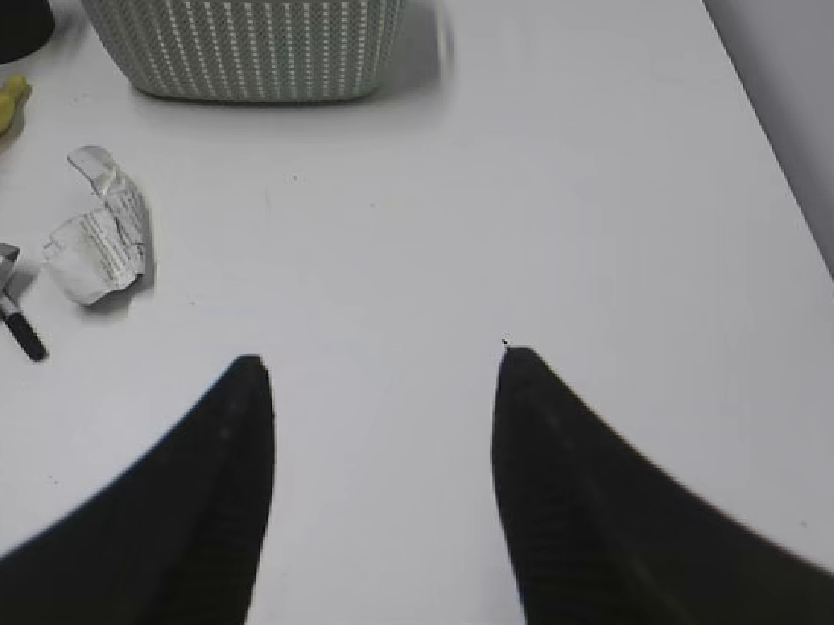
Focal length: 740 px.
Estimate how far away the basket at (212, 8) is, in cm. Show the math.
Actual size ≈ 18.3 cm
Edges: (85, 9), (404, 9)
Apparent size = 404 - 85 = 319 px
Distance from the camera = focal length · actual size / apparent size = 740 · 18.3 / 319 = 42.5 cm
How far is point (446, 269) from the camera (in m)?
0.408
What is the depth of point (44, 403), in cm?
35.3
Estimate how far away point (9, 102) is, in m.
0.461
